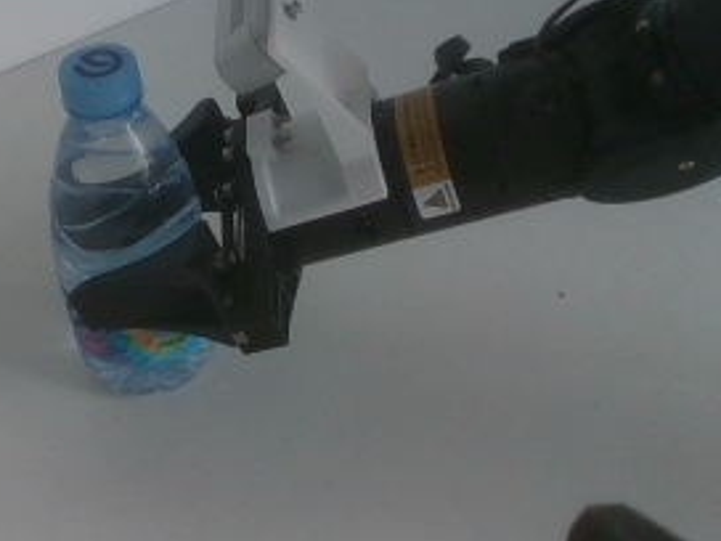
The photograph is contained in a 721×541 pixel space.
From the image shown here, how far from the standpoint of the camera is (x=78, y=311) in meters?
0.495

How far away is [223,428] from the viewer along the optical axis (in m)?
0.534

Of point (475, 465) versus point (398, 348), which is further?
point (398, 348)

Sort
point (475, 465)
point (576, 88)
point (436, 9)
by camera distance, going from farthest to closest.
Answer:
point (436, 9)
point (475, 465)
point (576, 88)

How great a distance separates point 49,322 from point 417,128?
0.758 feet

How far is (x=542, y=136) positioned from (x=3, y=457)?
0.267m

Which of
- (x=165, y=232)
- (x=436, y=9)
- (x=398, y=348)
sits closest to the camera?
(x=165, y=232)

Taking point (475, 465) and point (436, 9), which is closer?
point (475, 465)

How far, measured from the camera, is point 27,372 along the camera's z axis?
554mm

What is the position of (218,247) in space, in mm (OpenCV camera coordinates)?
(-57, -9, 484)

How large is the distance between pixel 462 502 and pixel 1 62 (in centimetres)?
40.4

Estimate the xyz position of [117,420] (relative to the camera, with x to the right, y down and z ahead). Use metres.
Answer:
(-0.109, 0.068, 0.536)

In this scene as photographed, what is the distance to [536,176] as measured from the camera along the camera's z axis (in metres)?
0.446

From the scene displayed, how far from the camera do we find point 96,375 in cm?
53.9

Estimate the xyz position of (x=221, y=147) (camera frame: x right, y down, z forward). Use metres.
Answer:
(-0.057, -0.051, 0.492)

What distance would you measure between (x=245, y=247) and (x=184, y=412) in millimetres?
108

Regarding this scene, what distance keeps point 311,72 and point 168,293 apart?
0.380 ft

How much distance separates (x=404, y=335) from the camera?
1.899 ft

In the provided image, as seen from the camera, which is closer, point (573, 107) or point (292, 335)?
point (573, 107)

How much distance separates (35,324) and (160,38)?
0.251m

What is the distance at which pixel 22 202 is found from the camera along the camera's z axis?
642 millimetres

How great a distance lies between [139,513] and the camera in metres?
0.500

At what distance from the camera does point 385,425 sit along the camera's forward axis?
0.539 metres
